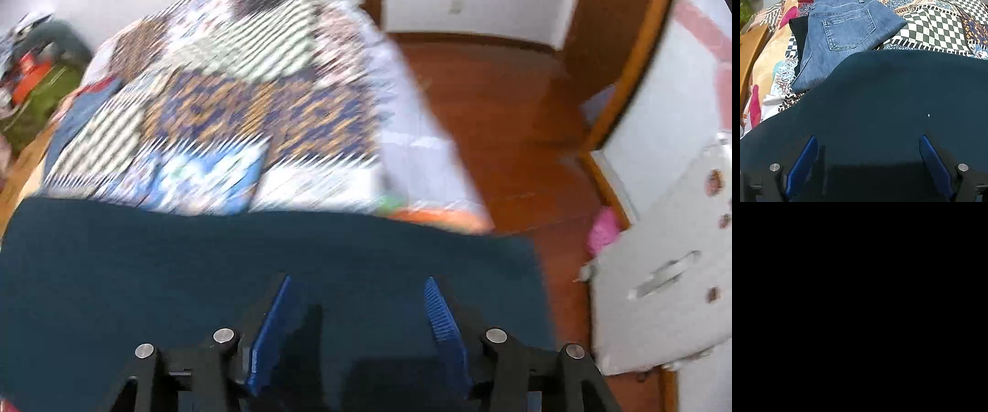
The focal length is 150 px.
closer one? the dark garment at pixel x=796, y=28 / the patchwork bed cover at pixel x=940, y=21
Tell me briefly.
Looks like the patchwork bed cover.
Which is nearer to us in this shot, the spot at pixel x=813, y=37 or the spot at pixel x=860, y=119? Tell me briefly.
Should be the spot at pixel x=860, y=119.
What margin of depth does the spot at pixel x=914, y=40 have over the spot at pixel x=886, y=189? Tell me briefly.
Something like 4.7 in.
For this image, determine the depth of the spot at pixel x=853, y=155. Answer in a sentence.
I'd estimate 4.9 in.
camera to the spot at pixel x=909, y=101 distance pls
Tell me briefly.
Around 5.4 in.
